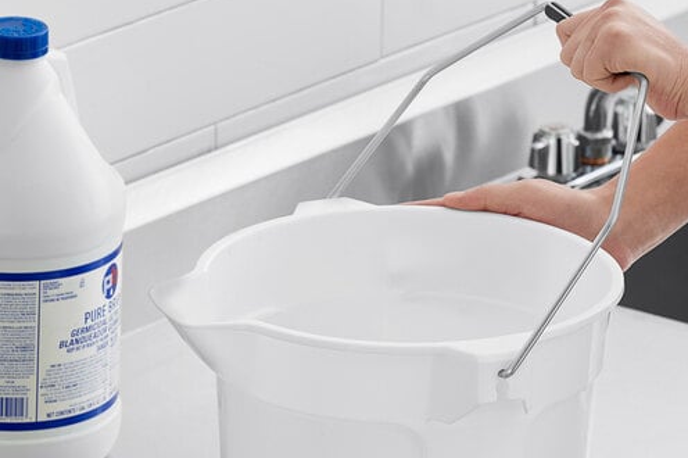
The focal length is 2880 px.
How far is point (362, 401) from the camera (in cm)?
173.3
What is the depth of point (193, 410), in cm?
225.5
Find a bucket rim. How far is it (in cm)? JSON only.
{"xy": [396, 346], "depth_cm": 171.1}
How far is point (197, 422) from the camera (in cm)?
223.3
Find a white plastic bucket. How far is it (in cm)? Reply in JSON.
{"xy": [398, 450], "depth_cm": 175.1}
